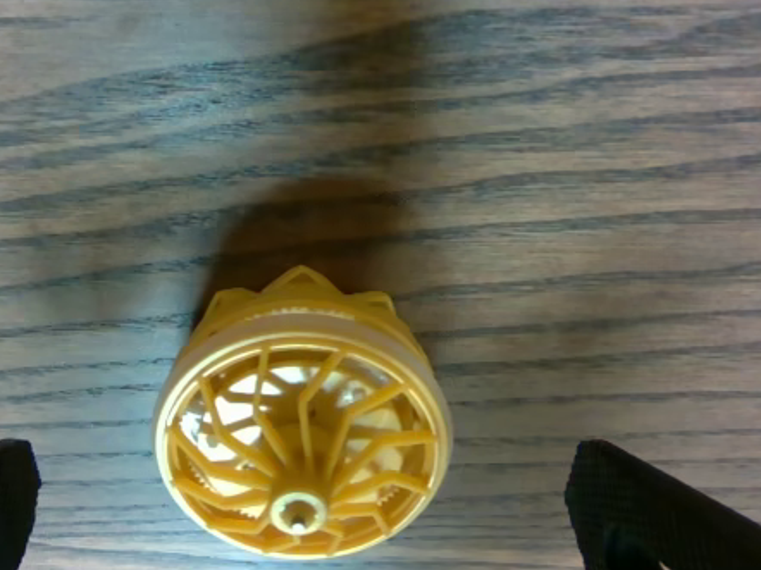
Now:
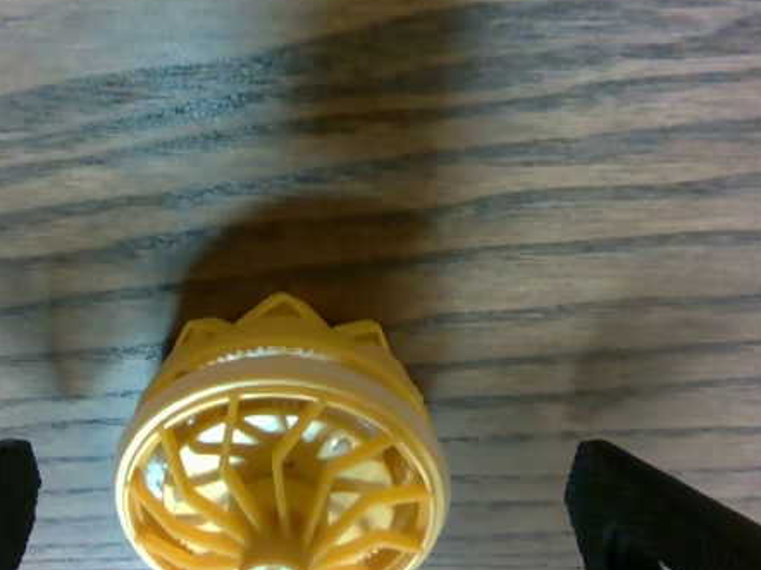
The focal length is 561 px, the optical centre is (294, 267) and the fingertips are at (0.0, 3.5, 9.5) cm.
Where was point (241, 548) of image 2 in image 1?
[271, 481]
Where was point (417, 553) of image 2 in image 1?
[424, 494]
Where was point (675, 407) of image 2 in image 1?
[653, 373]
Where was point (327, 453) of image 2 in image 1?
[344, 402]
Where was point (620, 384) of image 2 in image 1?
[603, 352]
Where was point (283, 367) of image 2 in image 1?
[306, 323]
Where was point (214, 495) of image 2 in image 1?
[246, 439]
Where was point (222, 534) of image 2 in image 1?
[253, 471]
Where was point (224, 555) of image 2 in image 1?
[255, 489]
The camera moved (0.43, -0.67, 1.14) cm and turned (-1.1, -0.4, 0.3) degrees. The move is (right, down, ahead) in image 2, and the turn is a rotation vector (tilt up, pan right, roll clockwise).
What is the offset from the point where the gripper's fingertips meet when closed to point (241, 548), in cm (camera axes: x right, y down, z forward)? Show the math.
In image 1: (271, 481)
Lens distortion: small
Without the rotation = (271, 481) rotated by (1.1, 0.4, -0.3) degrees = (276, 469)
Disparity in y = 469 - 548 = -79 px
Pixels from centre = 469 - 267 = 202 px
Depth = (focal length * move down - pixels from centre * move ahead) / disparity = (561 * (-0.67) - 202 * 1.14) / (-79) = (-375.87 - 230.28) / (-79) = -606.15 / (-79) = 7.7 cm
Right of the camera = (x - centre x) * depth / focal length = (241 - 294) * 7.7 / 561 = -0.7 cm
Down from the camera = (y - centre y) * depth / focal length = (548 - 267) * 7.7 / 561 = 3.9 cm
Offset = (right, down, depth) - fingertips = (-0.7, 3.9, 7.7) - (0.0, 3.5, 9.5) = (-0.7, 0.4, -1.8) cm
Between the fingers? yes
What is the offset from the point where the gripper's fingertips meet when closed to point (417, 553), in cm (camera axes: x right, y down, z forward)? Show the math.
In image 1: (424, 494)
Lens distortion: small
Without the rotation = (424, 494) rotated by (1.1, 0.4, -0.3) degrees = (428, 481)
Disparity in y = 481 - 553 = -72 px
Pixels from centre = 481 - 267 = 214 px
Depth = (focal length * move down - pixels from centre * move ahead) / disparity = (561 * (-0.67) - 214 * 1.14) / (-72) = (-375.87 - 243.96) / (-72) = -619.83 / (-72) = 8.6 cm
Right of the camera = (x - centre x) * depth / focal length = (417 - 294) * 8.6 / 561 = 1.9 cm
Down from the camera = (y - centre y) * depth / focal length = (553 - 267) * 8.6 / 561 = 4.4 cm
Offset = (right, down, depth) - fingertips = (1.9, 4.4, 8.6) - (0.0, 3.5, 9.5) = (1.9, 0.9, -0.9) cm
Between the fingers? yes
